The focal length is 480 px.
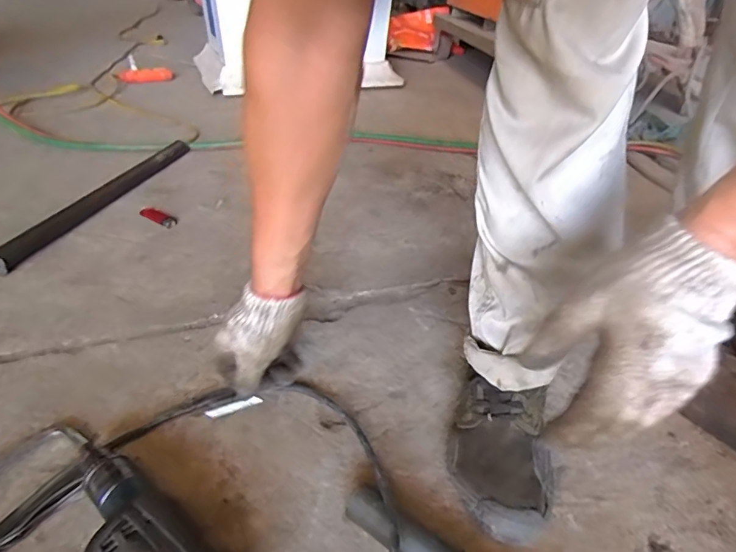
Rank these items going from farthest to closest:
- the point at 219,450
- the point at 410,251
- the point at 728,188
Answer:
the point at 410,251 → the point at 219,450 → the point at 728,188

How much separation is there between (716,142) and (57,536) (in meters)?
0.771

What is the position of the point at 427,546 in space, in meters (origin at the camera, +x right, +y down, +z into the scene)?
(0.052, 0.232, 0.406)

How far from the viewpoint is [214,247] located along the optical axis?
2.640ft

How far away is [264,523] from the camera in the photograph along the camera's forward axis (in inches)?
17.68

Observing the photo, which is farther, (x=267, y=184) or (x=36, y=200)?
(x=36, y=200)

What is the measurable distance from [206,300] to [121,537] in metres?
0.363

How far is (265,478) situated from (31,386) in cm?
31.0

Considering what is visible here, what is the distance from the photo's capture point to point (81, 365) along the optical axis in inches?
23.54

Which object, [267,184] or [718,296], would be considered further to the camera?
[267,184]

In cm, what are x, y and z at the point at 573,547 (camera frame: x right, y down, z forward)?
(19.4, 25.5, 44.0)

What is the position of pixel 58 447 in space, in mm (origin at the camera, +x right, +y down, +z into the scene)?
(-320, 177, 503)

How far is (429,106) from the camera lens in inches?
88.05

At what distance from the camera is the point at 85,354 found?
612 millimetres

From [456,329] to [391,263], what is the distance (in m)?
0.181

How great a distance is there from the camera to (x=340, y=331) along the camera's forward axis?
653mm

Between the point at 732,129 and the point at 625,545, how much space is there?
440 mm

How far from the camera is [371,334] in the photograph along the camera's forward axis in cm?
65.5

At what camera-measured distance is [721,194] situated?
266 millimetres

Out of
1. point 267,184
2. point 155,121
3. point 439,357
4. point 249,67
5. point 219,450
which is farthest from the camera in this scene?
point 155,121

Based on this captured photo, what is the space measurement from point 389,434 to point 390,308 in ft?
0.728

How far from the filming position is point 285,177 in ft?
1.272

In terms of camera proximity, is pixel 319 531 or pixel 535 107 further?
pixel 319 531
